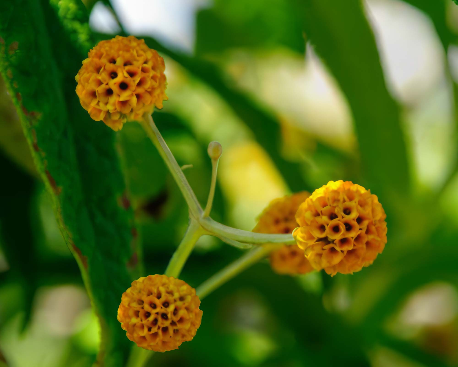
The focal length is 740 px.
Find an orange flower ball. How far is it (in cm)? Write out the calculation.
Pixel: (121, 81)
Endpoints: (86, 110), (157, 52)
Size in the image = sqrt((157 - 86)**2 + (110 - 52)**2) = 92 px
Physical size ~ 1.8 cm
Depth = focal length * physical size / size in the image = 740 * 1.8 / 92 = 14.5 cm
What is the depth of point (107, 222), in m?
0.168
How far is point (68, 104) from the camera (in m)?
0.169
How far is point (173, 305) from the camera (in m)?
0.139
